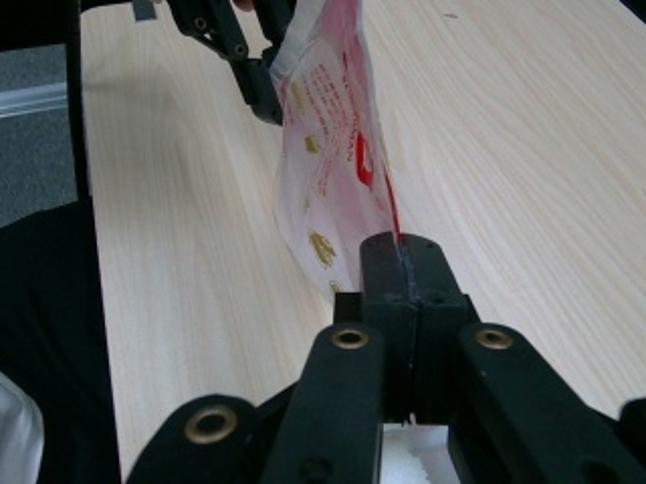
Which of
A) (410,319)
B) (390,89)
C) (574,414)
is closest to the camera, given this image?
(574,414)

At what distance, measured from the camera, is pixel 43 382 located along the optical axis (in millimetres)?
349

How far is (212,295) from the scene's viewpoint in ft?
0.996

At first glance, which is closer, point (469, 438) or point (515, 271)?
point (469, 438)

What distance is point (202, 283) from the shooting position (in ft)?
1.011

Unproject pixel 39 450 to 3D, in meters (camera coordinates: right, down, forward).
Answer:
(-0.188, 0.139, 0.307)

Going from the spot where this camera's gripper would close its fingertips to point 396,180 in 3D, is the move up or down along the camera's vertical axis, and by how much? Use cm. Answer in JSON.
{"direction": "up", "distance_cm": 5.6}

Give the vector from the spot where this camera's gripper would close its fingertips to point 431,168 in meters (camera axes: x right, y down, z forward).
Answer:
(0.072, -0.068, 0.248)

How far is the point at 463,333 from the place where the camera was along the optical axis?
72 millimetres

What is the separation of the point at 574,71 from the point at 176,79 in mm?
388

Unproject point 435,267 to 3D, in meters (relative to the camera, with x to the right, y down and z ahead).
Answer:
(0.024, 0.005, 0.091)

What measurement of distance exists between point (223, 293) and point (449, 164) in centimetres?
20.8

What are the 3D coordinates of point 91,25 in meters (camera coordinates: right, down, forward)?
(-0.227, -0.214, 0.450)

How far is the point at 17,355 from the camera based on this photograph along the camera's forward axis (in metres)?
0.352

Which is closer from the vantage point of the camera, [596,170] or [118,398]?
[118,398]

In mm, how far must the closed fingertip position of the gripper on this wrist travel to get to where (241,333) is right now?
199

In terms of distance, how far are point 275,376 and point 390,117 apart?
242mm

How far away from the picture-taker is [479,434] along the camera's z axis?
67 mm

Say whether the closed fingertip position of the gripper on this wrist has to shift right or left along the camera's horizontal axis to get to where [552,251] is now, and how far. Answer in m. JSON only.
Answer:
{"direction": "right", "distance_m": 0.155}

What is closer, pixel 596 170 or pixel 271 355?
pixel 271 355

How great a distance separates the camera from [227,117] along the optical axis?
38.7cm

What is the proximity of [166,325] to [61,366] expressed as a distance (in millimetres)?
128

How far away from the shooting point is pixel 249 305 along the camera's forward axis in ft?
0.984

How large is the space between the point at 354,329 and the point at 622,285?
315 mm

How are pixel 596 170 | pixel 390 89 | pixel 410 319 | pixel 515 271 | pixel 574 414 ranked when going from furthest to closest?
pixel 390 89 > pixel 596 170 > pixel 515 271 > pixel 410 319 > pixel 574 414

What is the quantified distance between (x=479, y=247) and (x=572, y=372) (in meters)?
0.105

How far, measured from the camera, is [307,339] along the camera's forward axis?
28.7 cm
